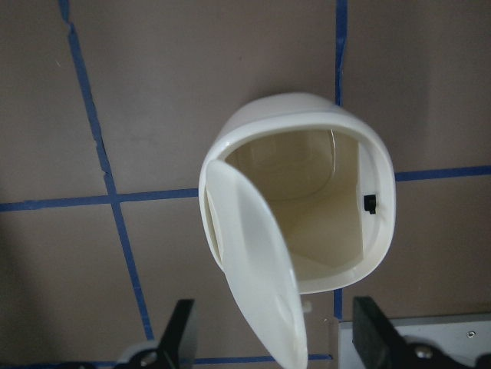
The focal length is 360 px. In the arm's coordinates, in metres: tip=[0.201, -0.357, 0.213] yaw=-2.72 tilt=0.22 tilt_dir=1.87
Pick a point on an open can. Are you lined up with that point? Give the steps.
Open can: pixel (321, 207)
Spot straight below the gripper: (271, 272)
Gap right in the picture ≈ 0.054 m
Gap up in the picture ≈ -0.025 m (as if seen from straight overhead; perspective puts the point's pixel above the landing spot)
Picture right, in the arm's axes = (cos(yaw), sin(yaw)) = (cos(-2.72), sin(-2.72)) = (-0.912, -0.409)
Picture up, in the arm's axes = (-sin(yaw), cos(yaw)) = (0.409, -0.912)
Move = gap right × picture right + gap up × picture up = 0.054 × (-0.912, -0.409) + (-0.025) × (0.409, -0.912) = (-0.059, 0.001) m
Target = tip + move = (0.201, -0.357) + (-0.059, 0.001) = (0.142, -0.356) m
Length of the move = √((-0.059)² + 0.001²) = 0.059 m
Lined up (within 0.02 m)? 0.059 ≥ 0.02, so no
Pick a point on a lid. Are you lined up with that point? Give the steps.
Lid: pixel (258, 269)
Spot straight below the gripper: (271, 272)
Gap right in the picture ≈ -0.007 m
Gap up in the picture ≈ -0.005 m
Picture right, in the arm's axes = (cos(yaw), sin(yaw)) = (cos(-2.72), sin(-2.72)) = (-0.912, -0.409)
Picture up, in the arm's axes = (-sin(yaw), cos(yaw)) = (0.409, -0.912)
Move = gap right × picture right + gap up × picture up = -0.007 × (-0.912, -0.409) + (-0.005) × (0.409, -0.912) = (0.004, 0.007) m
Target = tip + move = (0.201, -0.357) + (0.004, 0.007) = (0.205, -0.350) m
Length of the move = √(0.004² + 0.007²) = 0.008 m
Lined up (within 0.02 m)? 0.008 < 0.02, so yes
